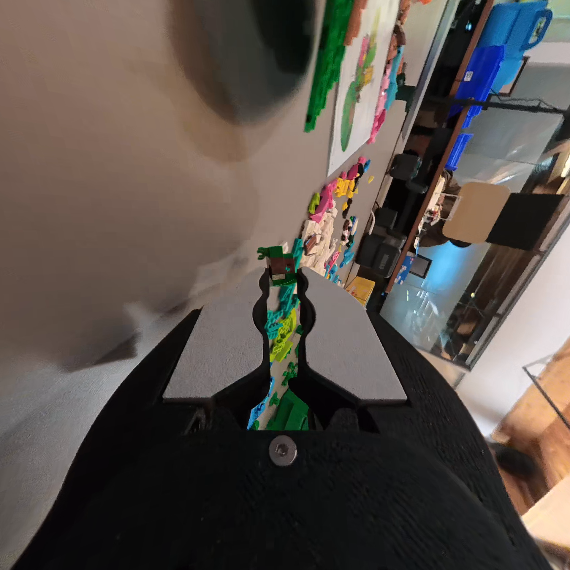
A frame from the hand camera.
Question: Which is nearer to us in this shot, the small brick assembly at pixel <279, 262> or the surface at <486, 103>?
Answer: Closer: the small brick assembly at pixel <279, 262>

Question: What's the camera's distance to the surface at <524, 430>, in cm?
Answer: That's 336.4 centimetres.

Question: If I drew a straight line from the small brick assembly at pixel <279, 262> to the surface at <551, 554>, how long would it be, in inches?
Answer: roughly 180.1 inches

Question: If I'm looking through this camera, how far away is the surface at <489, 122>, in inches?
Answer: 114.0 inches.

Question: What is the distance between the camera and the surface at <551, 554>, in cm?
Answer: About 247.5 centimetres from the camera.

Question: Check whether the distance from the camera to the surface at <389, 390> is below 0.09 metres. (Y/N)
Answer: Y

